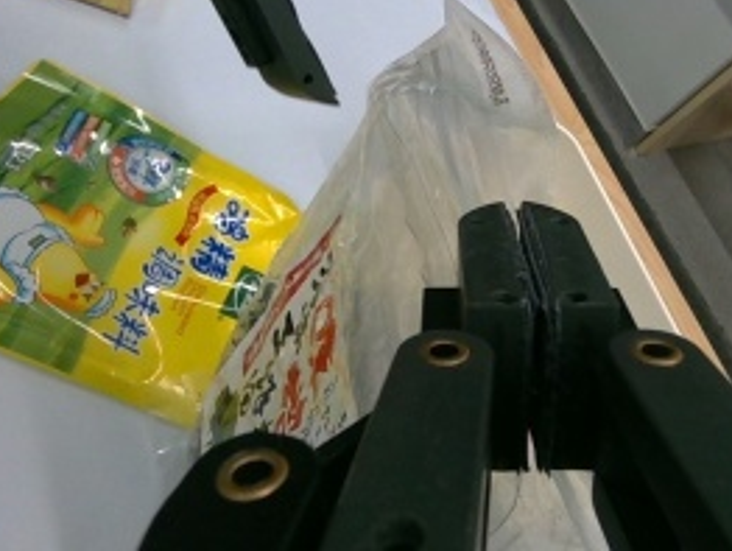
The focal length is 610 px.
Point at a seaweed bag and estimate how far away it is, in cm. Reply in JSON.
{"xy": [76, 239], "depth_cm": 30.2}
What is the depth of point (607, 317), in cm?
7.9
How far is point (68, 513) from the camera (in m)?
0.265
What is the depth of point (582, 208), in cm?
41.2
